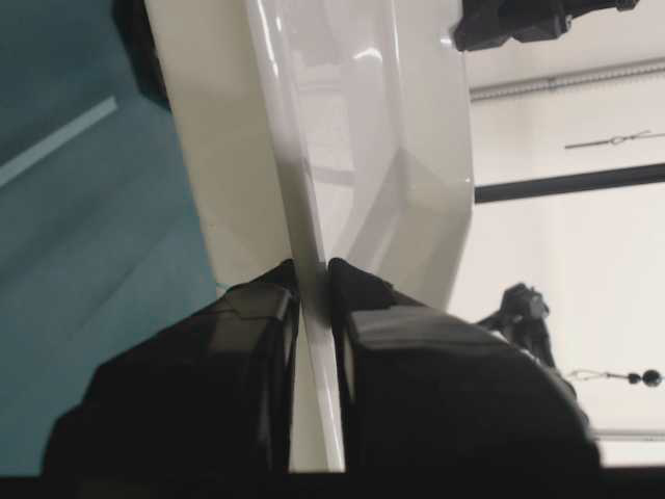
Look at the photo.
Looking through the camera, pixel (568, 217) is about 156.9 cm away.
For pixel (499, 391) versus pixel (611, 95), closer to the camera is pixel (499, 391).
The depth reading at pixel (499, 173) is 156.5 cm.
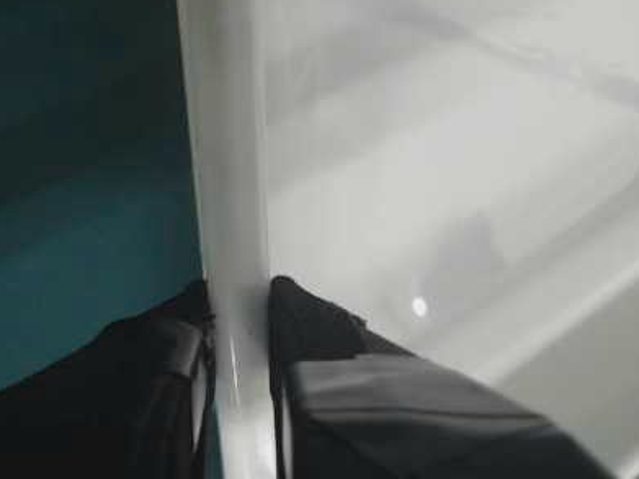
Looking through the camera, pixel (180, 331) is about 13.2 cm away.
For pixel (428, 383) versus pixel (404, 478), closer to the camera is pixel (404, 478).
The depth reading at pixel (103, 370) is 11.3 cm.
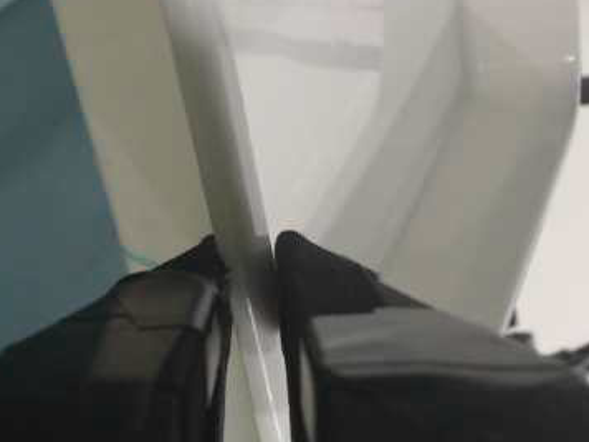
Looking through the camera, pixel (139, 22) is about 14.6 cm away.
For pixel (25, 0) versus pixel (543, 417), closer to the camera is pixel (543, 417).
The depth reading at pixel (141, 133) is 15.6 cm.
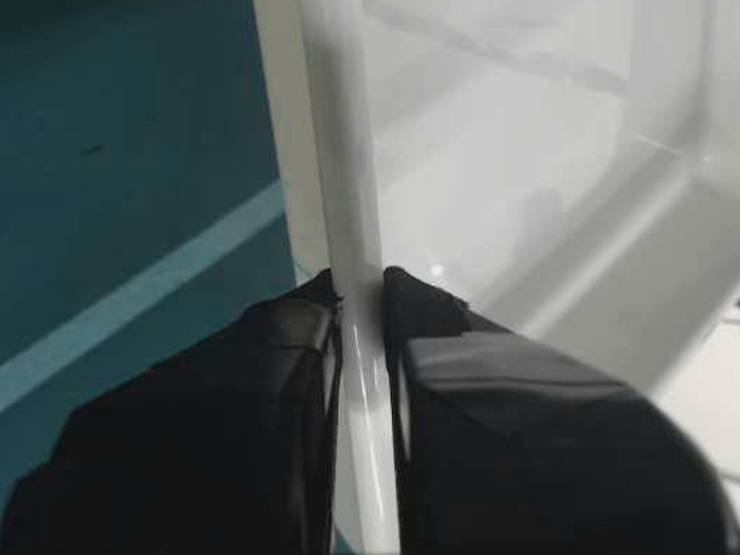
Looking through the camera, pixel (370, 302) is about 14.7 cm away.
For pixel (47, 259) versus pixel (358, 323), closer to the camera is pixel (358, 323).
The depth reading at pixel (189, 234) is 26.5 cm.
